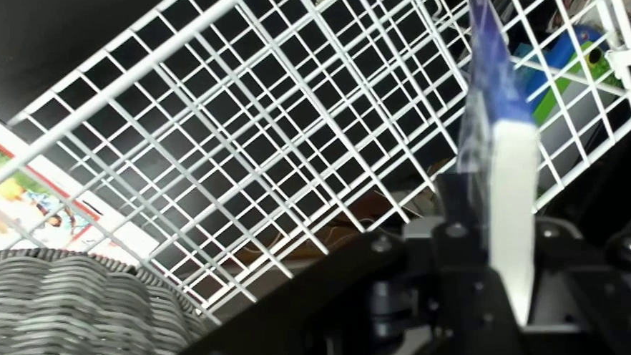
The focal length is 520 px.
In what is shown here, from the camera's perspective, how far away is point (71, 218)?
490 mm

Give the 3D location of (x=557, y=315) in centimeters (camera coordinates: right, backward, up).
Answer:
(4.8, -10.2, -2.8)

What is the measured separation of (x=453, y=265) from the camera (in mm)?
106

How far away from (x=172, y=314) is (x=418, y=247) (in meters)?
0.204

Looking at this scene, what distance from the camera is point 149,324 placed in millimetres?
277

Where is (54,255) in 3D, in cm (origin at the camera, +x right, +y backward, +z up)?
(-13.4, -29.1, -4.0)

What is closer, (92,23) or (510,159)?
(510,159)

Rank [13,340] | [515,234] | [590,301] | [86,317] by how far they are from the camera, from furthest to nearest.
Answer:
1. [86,317]
2. [13,340]
3. [515,234]
4. [590,301]

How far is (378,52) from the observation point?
669 millimetres

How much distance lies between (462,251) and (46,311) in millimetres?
202

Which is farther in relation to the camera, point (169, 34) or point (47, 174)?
point (169, 34)

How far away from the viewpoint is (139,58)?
0.633 metres

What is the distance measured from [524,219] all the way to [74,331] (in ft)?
0.657

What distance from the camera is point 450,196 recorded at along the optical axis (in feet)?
0.484

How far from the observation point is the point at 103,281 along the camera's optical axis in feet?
0.940

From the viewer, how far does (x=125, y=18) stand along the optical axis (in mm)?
615

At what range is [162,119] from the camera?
667mm

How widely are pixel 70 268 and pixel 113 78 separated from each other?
1.323 ft

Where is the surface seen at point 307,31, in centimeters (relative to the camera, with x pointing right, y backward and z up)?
(-1.0, -66.7, 18.6)

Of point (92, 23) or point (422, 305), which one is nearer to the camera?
point (422, 305)

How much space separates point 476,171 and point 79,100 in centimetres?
60.0

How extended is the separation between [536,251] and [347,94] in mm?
611

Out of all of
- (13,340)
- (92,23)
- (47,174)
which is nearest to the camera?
(13,340)
